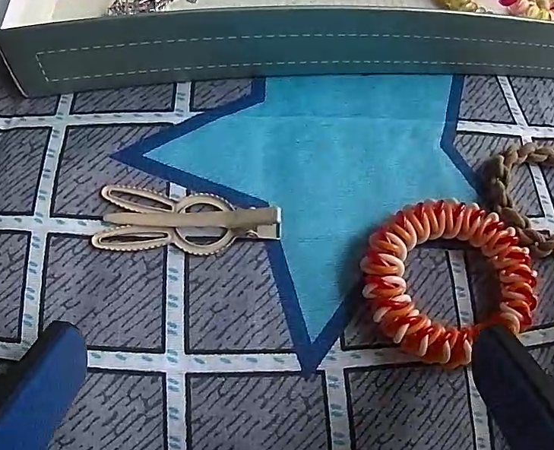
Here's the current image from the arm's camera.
The spot at (360, 39) is how far from the camera in centimetres? Spell it out.
=> Fifteen centimetres
Depth of the spot at (144, 197) from the viewer in centimetres? Spell it out.
=> Fourteen centimetres
Along the viewing direction, how far away is the spot at (124, 48) in centimetres? Spell it out.
=> Fourteen centimetres
Can you tell if the spot at (446, 259) is more than 30 centimetres away from the camera? Yes or no?
=> No
